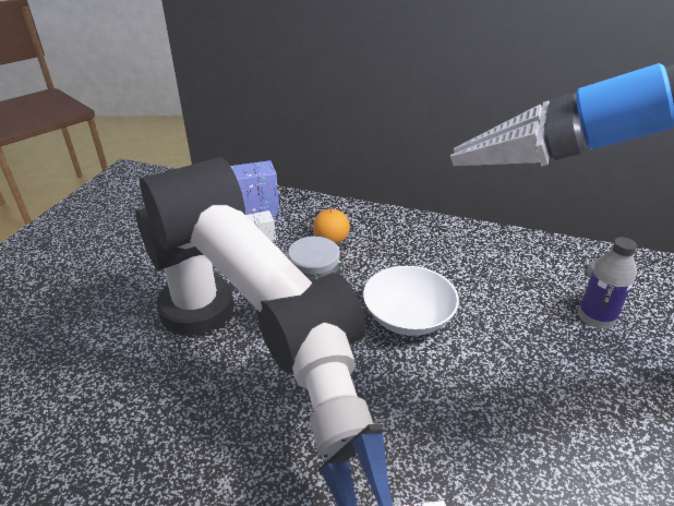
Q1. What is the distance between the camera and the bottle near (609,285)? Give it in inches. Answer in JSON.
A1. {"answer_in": 31.3}

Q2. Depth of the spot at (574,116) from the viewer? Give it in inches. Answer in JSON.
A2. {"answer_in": 18.2}

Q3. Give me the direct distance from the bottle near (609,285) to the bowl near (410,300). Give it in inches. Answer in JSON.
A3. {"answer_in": 11.8}

